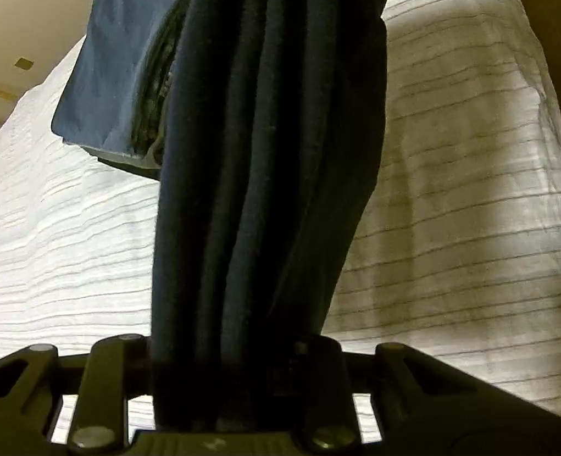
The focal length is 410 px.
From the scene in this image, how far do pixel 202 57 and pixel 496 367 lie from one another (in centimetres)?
32.9

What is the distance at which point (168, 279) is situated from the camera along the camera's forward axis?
0.293ft

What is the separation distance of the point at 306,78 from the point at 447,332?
29.9 cm

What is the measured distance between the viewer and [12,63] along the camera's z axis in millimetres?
1529

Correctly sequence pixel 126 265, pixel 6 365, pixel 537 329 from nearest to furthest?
pixel 6 365 → pixel 537 329 → pixel 126 265

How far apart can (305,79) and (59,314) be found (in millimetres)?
702

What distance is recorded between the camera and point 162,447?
5.8 centimetres

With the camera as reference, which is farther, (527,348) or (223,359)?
(527,348)

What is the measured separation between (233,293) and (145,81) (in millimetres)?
466

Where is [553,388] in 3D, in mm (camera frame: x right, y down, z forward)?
(234, 130, 267)

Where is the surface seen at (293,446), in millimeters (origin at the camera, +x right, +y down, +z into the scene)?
(3, 36, 62)

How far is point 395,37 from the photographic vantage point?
377mm

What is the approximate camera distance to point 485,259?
311 mm

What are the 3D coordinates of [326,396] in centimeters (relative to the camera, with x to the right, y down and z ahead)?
(1.0, 3.4, 7.7)

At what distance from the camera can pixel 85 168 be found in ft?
2.127

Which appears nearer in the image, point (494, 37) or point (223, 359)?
point (223, 359)

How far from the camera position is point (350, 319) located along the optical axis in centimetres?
37.2

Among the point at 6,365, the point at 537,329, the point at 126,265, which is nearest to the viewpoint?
the point at 6,365

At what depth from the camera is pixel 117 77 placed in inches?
20.50

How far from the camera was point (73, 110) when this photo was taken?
0.555m

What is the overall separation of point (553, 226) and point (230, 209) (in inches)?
12.07

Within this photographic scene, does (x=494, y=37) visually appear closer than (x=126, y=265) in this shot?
Yes

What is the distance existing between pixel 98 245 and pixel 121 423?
1.929 feet
